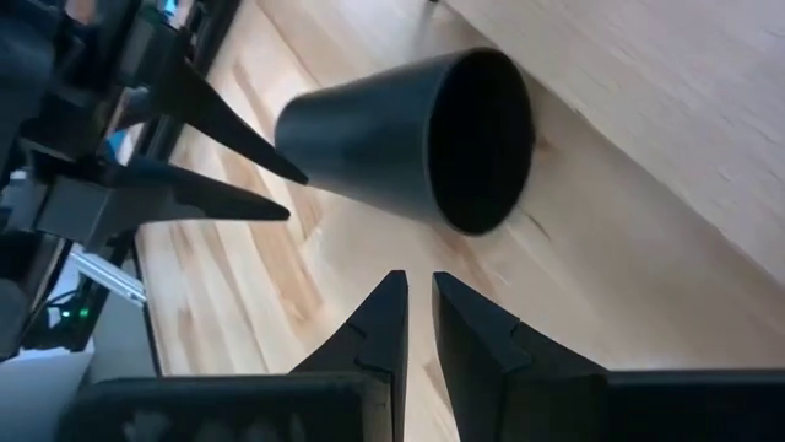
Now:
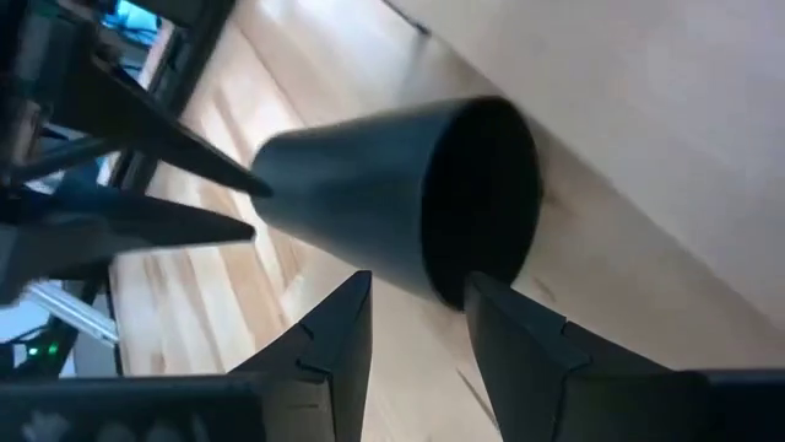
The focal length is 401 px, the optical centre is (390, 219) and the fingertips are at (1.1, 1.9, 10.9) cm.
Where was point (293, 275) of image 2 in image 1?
[312, 228]
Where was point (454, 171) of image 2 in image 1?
[456, 118]
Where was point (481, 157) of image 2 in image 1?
[480, 105]
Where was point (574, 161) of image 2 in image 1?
[563, 109]
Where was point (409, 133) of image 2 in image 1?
[412, 87]
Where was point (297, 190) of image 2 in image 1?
[317, 146]
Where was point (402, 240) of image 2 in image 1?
[414, 182]
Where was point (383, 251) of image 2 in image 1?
[397, 192]
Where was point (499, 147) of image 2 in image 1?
[496, 96]
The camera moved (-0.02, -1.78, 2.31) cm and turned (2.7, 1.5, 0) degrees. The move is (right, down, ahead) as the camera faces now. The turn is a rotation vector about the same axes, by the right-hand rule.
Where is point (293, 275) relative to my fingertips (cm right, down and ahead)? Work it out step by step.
Match in image 1: (312, 228)
Lens distortion: small
Without the rotation = (312, 228) rotated by (-2.7, -1.5, 0) degrees = (301, 247)
Parallax in y = 247 - 275 = -28 px
Pixels from centre = 247 - 219 = 28 px
Depth = (focal length × move down - pixels from centre × move ahead) / parallax = (401 × (-1.78) - 28 × 2.31) / (-28) = (-713.78 - 64.68) / (-28) = -778.46 / (-28) = 27.8 cm
Right of the camera = (x - centre x) × depth / focal length = (293 - 390) × 27.8 / 401 = -6.7 cm
Down from the camera = (y - centre y) × depth / focal length = (275 - 219) × 27.8 / 401 = 3.9 cm
From the fingertips = (right, down, depth) - fingertips = (-6.7, 3.9, 27.8) - (1.1, 1.9, 10.9) = (-7.8, 2.0, 16.9) cm
If I closed now, would that point be between the fingertips? no
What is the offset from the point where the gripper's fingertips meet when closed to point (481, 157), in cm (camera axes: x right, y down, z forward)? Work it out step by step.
Match in image 1: (480, 105)
Lens distortion: small
Without the rotation = (480, 105) rotated by (-2.7, -1.5, 0) degrees = (468, 126)
Parallax in y = 126 - 157 = -31 px
Pixels from centre = 126 - 219 = -93 px
Depth = (focal length × move down - pixels from centre × move ahead) / parallax = (401 × (-1.78) - (-93) × 2.31) / (-31) = (-713.78 - (-214.83)) / (-31) = -498.95 / (-31) = 16.1 cm
Right of the camera = (x - centre x) × depth / focal length = (481 - 390) × 16.1 / 401 = 3.7 cm
Down from the camera = (y - centre y) × depth / focal length = (157 - 219) × 16.1 / 401 = -2.5 cm
From the fingertips = (right, down, depth) - fingertips = (3.7, -2.5, 16.1) - (1.1, 1.9, 10.9) = (2.6, -4.4, 5.2) cm
If I closed now, would that point be between the fingertips? no
